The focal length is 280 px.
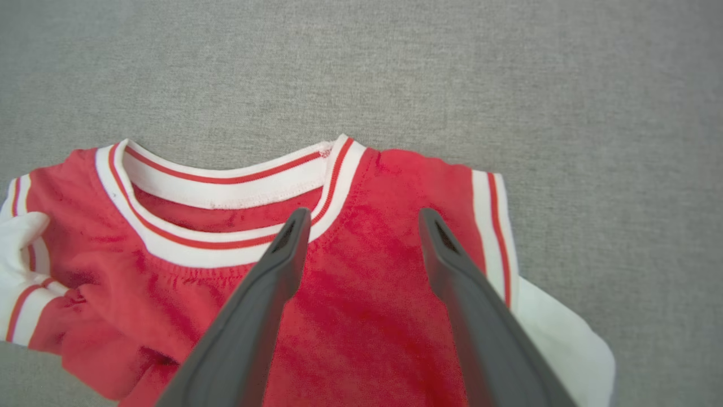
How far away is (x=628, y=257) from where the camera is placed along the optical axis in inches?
5.06

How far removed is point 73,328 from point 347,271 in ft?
0.481

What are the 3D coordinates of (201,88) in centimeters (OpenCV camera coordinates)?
(-10.1, -7.2, 17.5)

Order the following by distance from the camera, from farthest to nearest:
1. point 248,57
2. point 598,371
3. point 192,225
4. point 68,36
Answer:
1. point 68,36
2. point 248,57
3. point 192,225
4. point 598,371

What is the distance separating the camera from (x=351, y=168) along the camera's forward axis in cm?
13.9

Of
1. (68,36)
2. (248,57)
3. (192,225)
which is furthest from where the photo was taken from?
(68,36)

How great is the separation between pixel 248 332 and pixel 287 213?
3.45 inches

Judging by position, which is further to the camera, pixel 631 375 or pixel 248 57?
pixel 248 57

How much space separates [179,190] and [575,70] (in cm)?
23.3

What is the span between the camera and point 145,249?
0.145m

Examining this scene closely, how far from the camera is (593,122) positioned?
14.1 centimetres

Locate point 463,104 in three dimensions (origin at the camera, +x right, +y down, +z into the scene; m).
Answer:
(0.057, -0.053, 0.150)

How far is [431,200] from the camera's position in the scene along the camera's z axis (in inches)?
5.19

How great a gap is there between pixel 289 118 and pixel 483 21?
129 millimetres

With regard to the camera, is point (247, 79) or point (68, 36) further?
point (68, 36)

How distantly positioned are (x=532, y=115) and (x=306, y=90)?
127 mm

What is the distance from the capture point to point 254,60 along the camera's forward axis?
6.86 inches

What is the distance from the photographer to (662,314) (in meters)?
0.123

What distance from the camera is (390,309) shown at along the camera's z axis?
13.1 cm

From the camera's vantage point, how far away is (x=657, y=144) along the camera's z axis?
0.446ft

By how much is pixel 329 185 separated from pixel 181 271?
89 mm

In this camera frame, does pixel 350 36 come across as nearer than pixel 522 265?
No

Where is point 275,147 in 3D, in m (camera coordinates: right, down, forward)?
(-0.048, -0.031, 0.159)
